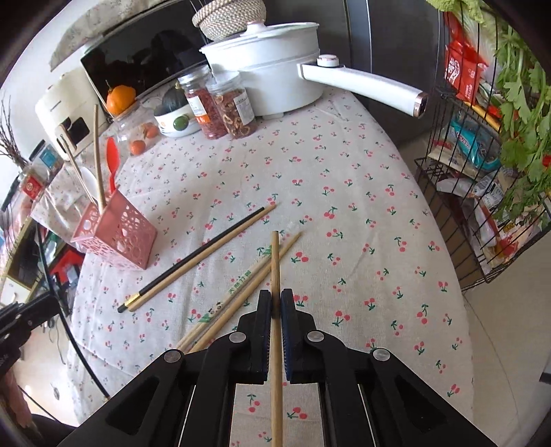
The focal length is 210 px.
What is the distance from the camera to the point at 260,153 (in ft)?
1.016

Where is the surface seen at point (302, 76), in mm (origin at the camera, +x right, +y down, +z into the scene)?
(43, -282, 278)

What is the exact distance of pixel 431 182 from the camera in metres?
0.338

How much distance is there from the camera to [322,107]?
13.78 inches

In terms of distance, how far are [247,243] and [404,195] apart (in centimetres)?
19.8

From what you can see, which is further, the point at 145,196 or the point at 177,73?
the point at 177,73

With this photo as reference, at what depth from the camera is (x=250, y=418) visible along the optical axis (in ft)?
0.459

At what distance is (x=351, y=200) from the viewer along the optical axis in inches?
9.33

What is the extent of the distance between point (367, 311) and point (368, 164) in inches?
7.66

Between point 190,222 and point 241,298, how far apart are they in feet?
0.451

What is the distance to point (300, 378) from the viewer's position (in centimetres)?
6.4

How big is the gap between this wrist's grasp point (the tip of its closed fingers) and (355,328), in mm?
87

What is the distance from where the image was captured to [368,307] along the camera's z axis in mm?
175

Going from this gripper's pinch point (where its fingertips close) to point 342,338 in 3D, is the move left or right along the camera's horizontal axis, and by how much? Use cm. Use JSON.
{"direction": "right", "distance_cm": 5.5}

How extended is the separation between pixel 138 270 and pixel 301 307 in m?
0.223

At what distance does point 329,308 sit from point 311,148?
23.0 centimetres

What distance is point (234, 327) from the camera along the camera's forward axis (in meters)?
0.193

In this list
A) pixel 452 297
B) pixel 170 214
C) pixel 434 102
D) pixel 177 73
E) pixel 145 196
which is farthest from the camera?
pixel 434 102

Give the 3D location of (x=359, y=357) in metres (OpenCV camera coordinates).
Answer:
(0.030, 0.043, 0.067)

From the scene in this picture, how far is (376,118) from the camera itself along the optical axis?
49.7cm

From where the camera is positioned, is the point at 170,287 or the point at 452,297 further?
the point at 170,287

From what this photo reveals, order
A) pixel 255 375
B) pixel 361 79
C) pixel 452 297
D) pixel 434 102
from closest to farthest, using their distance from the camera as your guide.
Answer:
pixel 255 375, pixel 452 297, pixel 361 79, pixel 434 102

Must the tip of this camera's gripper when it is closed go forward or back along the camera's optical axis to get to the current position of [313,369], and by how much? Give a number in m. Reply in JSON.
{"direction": "back", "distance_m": 0.066}

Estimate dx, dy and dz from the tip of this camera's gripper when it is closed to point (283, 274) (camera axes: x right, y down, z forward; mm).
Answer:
(5, -4, 81)

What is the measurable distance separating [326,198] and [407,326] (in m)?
0.167

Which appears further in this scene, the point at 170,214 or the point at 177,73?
the point at 177,73

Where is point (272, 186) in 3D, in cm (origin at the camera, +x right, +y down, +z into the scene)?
(-0.6, -7.4, 27.3)
